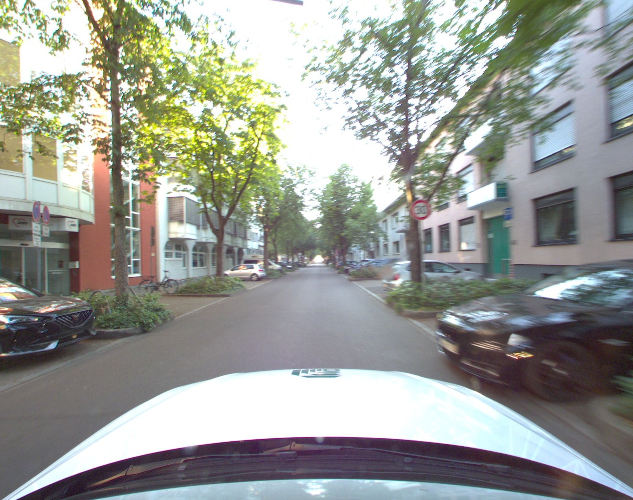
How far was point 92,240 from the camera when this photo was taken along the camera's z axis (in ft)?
47.4

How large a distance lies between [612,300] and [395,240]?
1283 inches

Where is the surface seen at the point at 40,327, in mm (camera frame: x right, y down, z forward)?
(-4517, 1255, 4776)

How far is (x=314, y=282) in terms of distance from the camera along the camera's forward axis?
2170 cm

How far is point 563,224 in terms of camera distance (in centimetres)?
1356

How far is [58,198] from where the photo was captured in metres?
11.0

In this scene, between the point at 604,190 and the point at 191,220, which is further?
the point at 191,220

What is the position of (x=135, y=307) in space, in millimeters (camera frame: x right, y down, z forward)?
(-4667, 1459, 7552)

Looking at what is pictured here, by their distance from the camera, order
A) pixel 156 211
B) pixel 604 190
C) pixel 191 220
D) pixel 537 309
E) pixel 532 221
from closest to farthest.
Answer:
pixel 537 309 < pixel 604 190 < pixel 532 221 < pixel 156 211 < pixel 191 220

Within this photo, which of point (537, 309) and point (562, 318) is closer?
point (562, 318)

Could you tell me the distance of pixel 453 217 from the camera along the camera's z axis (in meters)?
19.8

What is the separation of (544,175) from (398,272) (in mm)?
6919

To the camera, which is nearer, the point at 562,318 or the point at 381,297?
the point at 562,318

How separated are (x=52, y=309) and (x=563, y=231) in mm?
17872

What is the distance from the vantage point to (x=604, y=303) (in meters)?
3.39

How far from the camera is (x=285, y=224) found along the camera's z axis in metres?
34.1

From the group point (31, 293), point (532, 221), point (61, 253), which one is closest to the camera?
point (31, 293)

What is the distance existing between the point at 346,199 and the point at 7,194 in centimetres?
2603

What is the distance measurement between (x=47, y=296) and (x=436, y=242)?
22.3 meters

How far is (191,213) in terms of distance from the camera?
22497mm

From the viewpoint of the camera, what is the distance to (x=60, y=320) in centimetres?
510

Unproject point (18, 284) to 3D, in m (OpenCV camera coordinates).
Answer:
(-6.07, 0.69, 5.95)

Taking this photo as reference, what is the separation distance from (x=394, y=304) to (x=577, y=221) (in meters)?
7.22
